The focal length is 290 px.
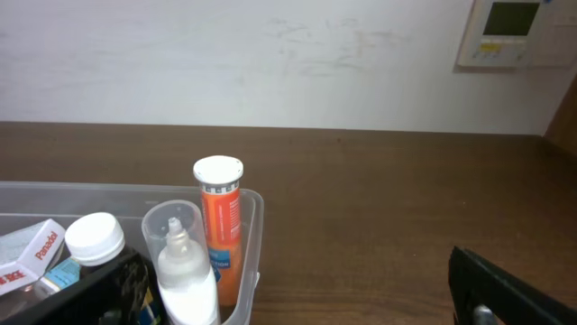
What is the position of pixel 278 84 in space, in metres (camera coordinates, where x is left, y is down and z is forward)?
(0.015, -0.152, 0.577)

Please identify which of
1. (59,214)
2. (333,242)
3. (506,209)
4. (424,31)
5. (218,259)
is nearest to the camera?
(218,259)

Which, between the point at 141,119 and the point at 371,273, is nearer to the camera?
the point at 371,273

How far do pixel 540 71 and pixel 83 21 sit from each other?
2.808 feet

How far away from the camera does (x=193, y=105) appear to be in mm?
602

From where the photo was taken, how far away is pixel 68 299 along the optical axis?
63 millimetres

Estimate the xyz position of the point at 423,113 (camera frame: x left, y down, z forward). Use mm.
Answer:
(-284, -99, 603)

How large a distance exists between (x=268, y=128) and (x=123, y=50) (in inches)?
12.35

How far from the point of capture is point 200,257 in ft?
0.533

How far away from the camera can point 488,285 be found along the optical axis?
72 mm

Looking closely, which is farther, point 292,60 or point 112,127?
point 112,127

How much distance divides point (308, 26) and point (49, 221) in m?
0.468

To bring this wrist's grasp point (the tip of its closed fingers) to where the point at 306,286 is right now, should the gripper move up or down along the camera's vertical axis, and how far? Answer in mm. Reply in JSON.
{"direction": "down", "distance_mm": 88}

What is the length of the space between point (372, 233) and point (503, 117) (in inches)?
18.32

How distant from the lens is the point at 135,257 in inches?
3.36

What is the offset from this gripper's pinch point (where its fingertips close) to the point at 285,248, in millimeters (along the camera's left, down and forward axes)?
(0, 64, 235)

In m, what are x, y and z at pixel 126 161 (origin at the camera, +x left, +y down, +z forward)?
(0.270, 0.000, 0.493)

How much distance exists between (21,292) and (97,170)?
0.248m

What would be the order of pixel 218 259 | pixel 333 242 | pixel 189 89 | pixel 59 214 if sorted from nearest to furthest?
pixel 218 259 → pixel 59 214 → pixel 333 242 → pixel 189 89

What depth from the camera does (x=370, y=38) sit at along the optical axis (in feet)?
1.740

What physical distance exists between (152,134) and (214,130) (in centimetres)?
12.1

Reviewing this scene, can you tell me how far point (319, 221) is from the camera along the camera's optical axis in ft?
1.219

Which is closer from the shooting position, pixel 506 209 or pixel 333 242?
pixel 333 242

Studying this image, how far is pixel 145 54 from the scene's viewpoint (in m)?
0.552

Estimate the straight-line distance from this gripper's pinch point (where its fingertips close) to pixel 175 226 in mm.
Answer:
85

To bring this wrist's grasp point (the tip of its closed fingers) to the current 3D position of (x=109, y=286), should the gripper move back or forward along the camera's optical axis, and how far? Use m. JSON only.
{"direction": "back", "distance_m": 0.023}

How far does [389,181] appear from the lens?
0.458 meters
